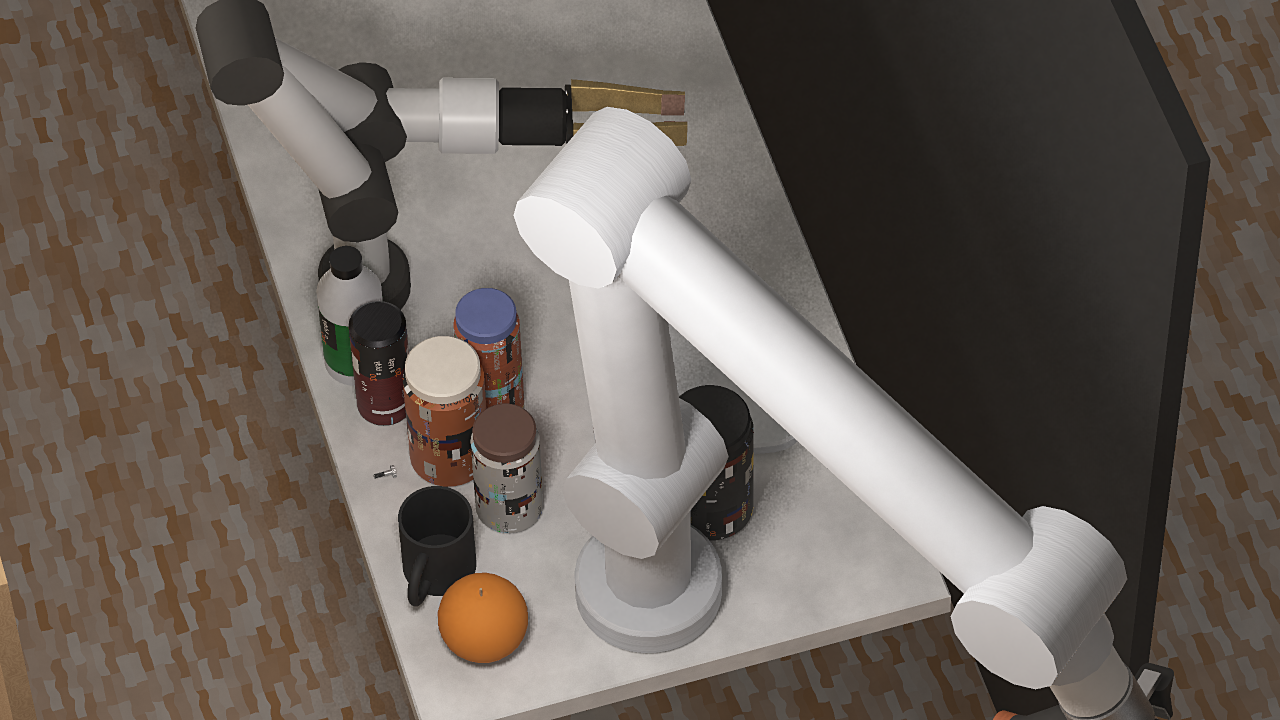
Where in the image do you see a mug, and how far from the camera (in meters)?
[435, 541], 4.702 meters

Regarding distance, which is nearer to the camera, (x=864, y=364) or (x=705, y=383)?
(x=705, y=383)

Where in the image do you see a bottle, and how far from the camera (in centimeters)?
(339, 306), 471.7 centimeters

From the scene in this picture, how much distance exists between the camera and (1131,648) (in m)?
4.821

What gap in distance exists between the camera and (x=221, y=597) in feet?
18.309

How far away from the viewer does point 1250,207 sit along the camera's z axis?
586.8cm

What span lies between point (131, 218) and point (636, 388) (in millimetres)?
1649

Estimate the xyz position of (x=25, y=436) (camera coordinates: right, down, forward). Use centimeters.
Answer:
(-68.9, 8.6, 570.9)

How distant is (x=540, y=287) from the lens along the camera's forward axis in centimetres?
487.4

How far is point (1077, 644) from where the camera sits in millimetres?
4175

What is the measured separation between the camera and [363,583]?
558.8 cm

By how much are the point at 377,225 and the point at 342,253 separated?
5.5 centimetres

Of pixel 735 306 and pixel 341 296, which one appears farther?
pixel 341 296

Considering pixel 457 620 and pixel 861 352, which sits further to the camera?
pixel 861 352

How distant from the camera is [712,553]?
4653 mm

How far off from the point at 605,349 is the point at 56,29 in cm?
189.8

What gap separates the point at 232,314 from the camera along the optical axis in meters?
5.803

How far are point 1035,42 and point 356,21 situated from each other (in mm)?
797

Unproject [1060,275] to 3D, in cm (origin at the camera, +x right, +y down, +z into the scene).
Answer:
(39.0, -7.8, 472.3)
